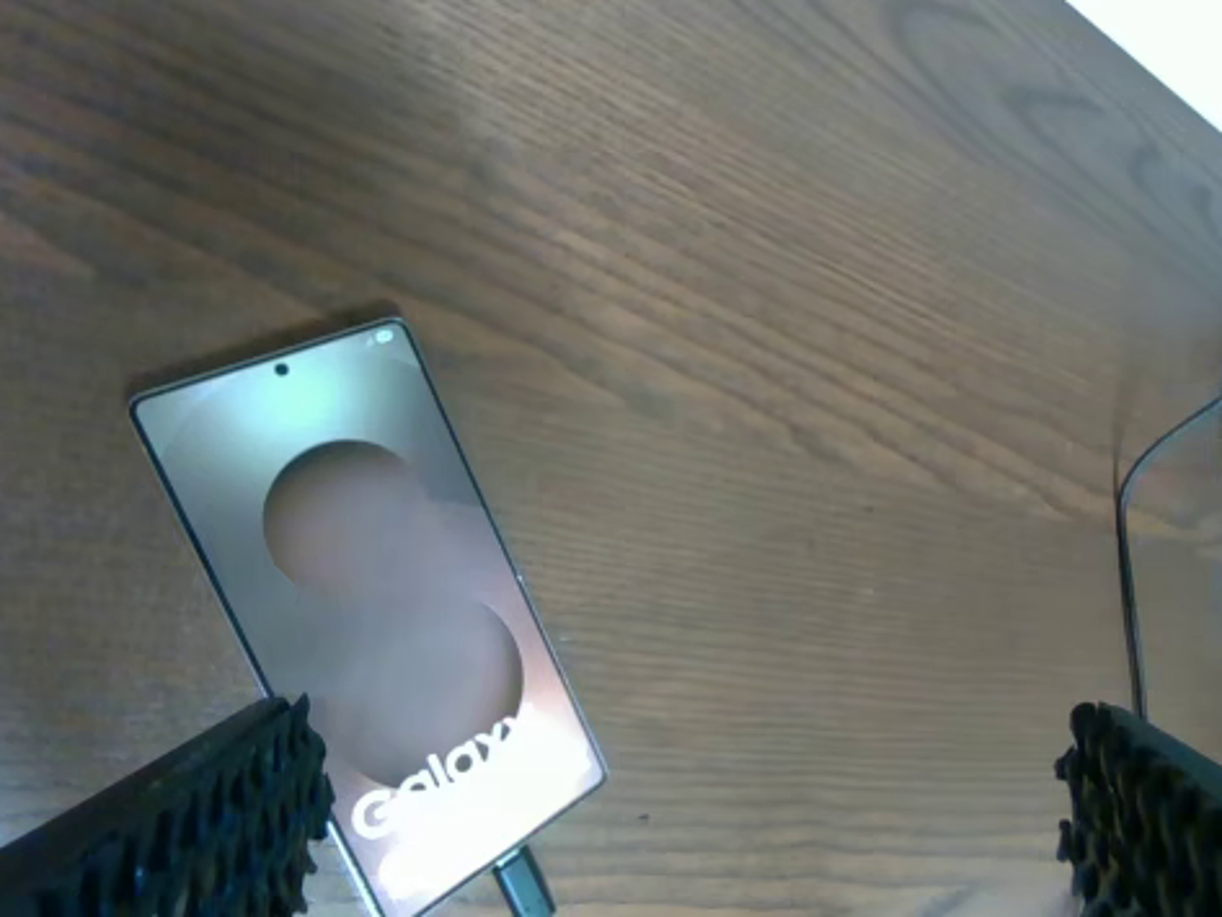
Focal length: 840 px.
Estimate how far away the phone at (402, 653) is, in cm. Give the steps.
Actual size ≈ 16.0 cm
Edges: (262, 357), (499, 856)
Size in pixels = √((499 − 262)² + (856 − 357)²) = 552 px
Depth = focal length × actual size ÷ size in pixels = 840 × 16.0 ÷ 552 = 24.3 cm
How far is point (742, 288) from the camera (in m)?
0.353
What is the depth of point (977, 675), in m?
0.404
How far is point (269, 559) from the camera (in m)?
0.228
